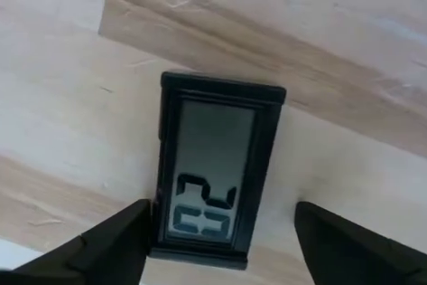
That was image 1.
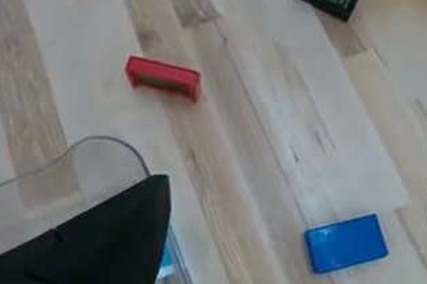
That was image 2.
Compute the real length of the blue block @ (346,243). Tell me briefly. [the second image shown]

The span of the blue block @ (346,243) along its longest direction is 6.4 cm.

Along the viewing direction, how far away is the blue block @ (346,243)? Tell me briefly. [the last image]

Relative to the camera, the blue block @ (346,243) sits at a depth of 35.7 cm.

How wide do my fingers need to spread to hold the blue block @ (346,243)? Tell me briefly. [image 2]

From the image, the width of the blue block @ (346,243) is estimated at 3.5 cm.

